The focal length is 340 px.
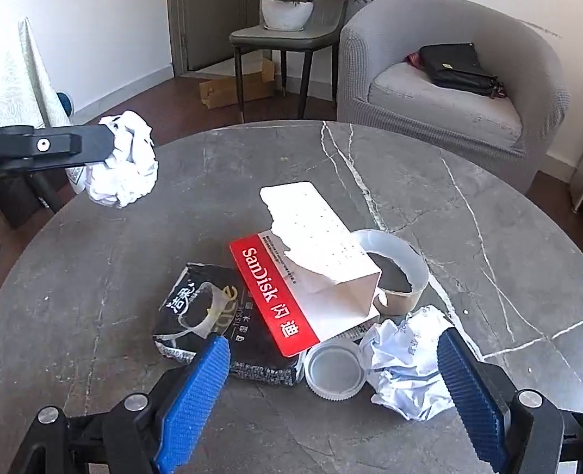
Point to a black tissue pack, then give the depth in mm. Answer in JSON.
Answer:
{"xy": [208, 317], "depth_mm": 154}

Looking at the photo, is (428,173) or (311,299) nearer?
(311,299)

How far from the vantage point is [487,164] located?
2.837 ft

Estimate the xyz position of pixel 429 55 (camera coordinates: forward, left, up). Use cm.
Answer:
(102.9, -49.0, 67.9)

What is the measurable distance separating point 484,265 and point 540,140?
82.8 cm

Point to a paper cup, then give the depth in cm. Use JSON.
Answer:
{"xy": [395, 276], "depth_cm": 19.9}

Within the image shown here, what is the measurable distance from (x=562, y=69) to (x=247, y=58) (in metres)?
2.285

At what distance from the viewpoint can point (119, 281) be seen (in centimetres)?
20.0

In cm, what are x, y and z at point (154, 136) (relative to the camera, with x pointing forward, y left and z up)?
(146.6, 66.8, 47.7)

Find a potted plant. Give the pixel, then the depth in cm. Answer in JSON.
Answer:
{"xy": [295, 12], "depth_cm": 115.0}

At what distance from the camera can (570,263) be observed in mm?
200

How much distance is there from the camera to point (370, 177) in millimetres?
276

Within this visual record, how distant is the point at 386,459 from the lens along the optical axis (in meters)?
0.123

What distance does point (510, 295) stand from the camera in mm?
184

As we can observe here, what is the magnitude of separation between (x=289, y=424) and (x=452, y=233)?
175 mm

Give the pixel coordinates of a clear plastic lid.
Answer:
(335, 369)

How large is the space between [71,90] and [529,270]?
223.9 cm

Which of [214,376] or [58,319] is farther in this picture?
[58,319]

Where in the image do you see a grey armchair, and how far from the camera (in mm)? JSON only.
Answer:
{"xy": [447, 94], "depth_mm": 884}

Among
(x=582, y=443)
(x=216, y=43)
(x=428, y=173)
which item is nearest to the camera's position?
(x=582, y=443)

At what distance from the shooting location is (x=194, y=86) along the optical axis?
76.90 inches

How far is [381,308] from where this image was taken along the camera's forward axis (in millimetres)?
174
